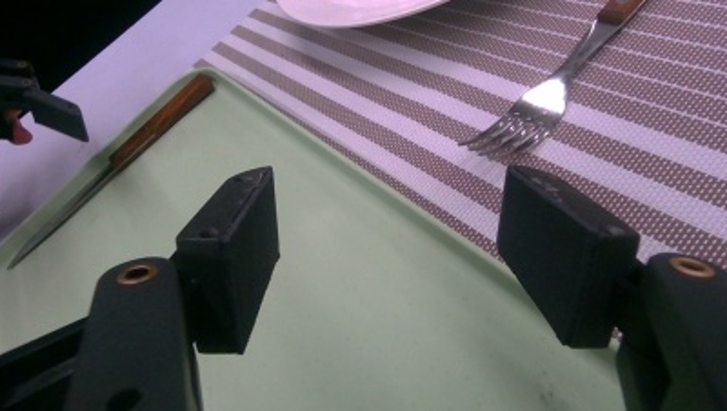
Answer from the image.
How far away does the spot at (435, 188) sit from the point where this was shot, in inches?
7.5 in.
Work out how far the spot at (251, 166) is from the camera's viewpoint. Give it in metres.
0.245 m.
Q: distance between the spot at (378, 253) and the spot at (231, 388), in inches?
3.5 in.
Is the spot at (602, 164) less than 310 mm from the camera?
Yes.
